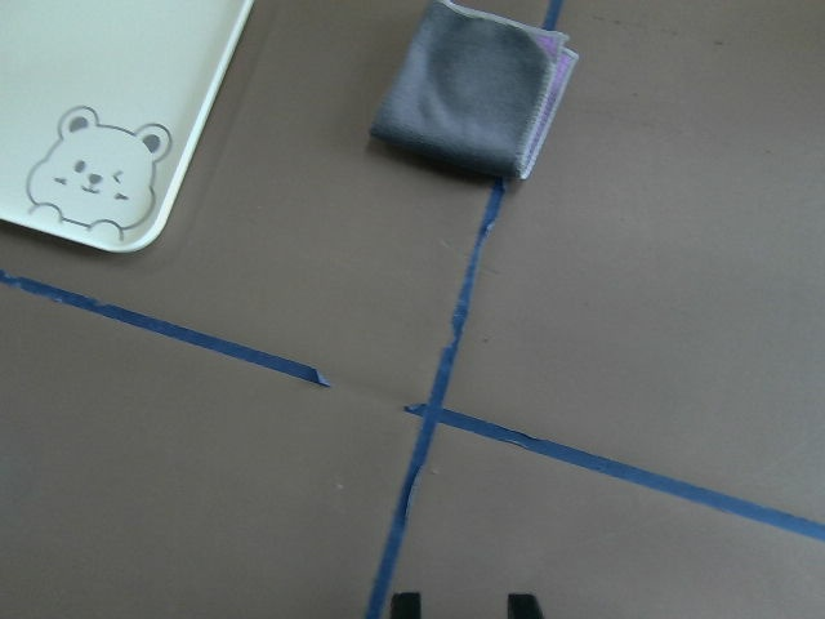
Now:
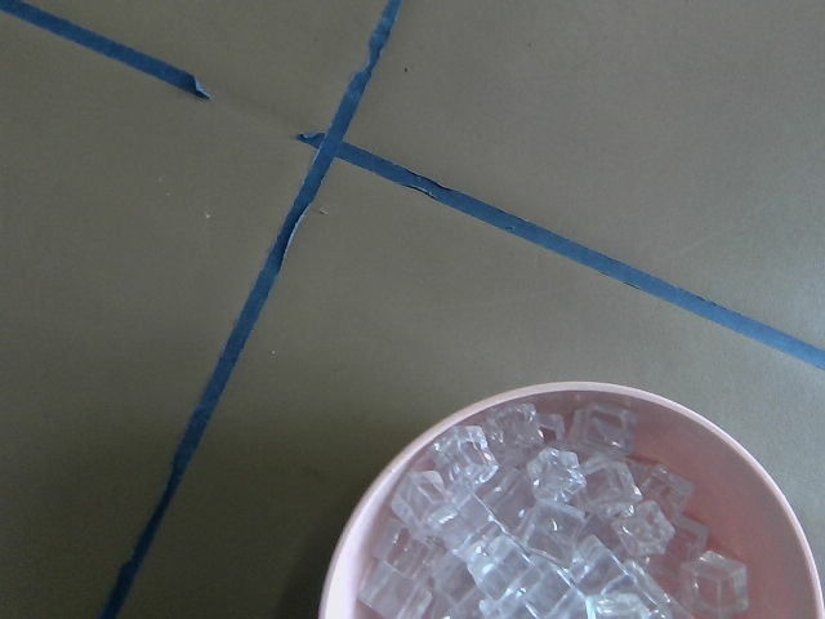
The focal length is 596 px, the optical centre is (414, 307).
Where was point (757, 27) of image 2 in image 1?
[790, 258]
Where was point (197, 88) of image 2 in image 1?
[320, 379]
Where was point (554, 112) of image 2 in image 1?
[621, 359]
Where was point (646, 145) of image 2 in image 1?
[709, 377]
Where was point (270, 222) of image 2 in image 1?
[389, 486]
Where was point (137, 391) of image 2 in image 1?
out of view
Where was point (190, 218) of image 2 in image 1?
[323, 490]
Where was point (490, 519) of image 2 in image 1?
out of view
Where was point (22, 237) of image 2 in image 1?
[191, 522]
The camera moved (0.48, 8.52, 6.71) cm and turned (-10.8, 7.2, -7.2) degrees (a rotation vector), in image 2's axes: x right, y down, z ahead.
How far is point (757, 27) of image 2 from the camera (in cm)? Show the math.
Match in image 1: (790, 258)
Lens distortion: small
With the camera's turn undone = (790, 258) rotated by (10.8, -7.2, 7.2) degrees = (710, 191)
Disparity in y = 191 - 27 = 164 px
Pixels from centre = 191 - 307 = -116 px
Depth = (focal length * move down - pixels from centre * move ahead) / disparity = (596 * 8.52 - (-116) * 6.71) / 164 = (5077.92 - (-778.36)) / 164 = 5856.28 / 164 = 35.7 cm
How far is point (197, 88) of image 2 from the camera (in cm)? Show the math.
Match in image 1: (320, 379)
Lens distortion: small
With the camera's turn undone = (320, 379) rotated by (10.8, -7.2, 7.2) degrees = (240, 249)
Disparity in y = 249 - 88 = 161 px
Pixels from centre = 249 - 307 = -58 px
Depth = (focal length * move down - pixels from centre * move ahead) / disparity = (596 * 8.52 - (-58) * 6.71) / 161 = (5077.92 - (-389.18)) / 161 = 5467.1 / 161 = 34.0 cm
